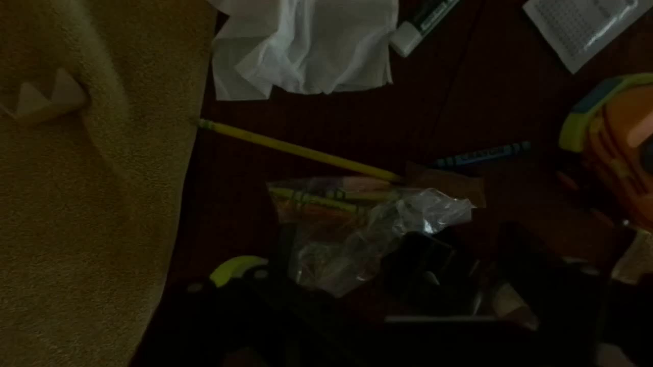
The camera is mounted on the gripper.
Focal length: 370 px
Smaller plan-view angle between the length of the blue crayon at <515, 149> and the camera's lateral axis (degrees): 11
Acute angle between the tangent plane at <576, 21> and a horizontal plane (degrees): 5
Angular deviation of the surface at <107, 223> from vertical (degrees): 86
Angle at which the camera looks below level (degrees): 76
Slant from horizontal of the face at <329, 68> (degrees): 9
